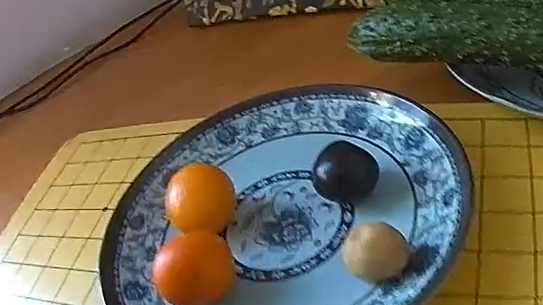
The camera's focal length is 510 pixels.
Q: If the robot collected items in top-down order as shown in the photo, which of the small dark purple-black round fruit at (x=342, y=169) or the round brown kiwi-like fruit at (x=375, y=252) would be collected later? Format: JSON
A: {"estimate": "the round brown kiwi-like fruit"}
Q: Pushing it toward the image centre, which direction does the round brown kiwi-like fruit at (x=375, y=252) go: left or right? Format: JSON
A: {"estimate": "left"}
